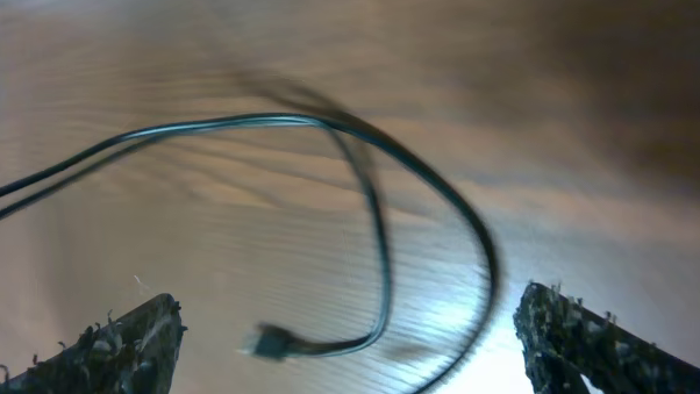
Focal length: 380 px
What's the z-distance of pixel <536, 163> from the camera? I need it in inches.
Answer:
6.0 inches.
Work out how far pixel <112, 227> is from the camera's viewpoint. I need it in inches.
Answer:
14.1 inches.
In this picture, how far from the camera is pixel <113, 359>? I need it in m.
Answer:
0.077 meters.
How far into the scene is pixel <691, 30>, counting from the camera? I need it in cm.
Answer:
12.6 centimeters.
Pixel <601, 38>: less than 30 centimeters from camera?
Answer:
Yep.
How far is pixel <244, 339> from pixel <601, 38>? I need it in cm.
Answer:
26.0 centimeters.
